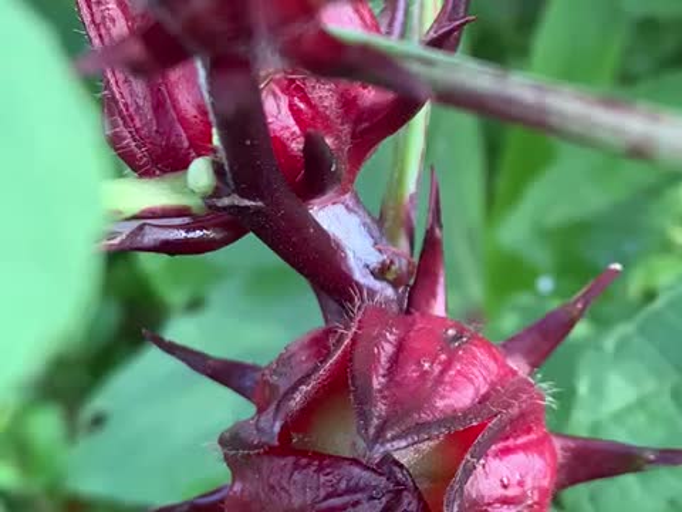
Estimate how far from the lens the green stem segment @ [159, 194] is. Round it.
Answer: 17 centimeters
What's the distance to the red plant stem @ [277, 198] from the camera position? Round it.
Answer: 17 centimeters
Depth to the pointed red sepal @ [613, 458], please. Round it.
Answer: 19 centimeters
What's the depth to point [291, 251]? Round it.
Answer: 18 centimeters
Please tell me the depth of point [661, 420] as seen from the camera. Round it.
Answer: 25 centimeters
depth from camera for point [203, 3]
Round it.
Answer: 14 centimeters
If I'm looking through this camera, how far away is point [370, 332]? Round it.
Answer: 18 centimeters
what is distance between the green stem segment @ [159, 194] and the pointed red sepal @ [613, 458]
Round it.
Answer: 5 centimeters
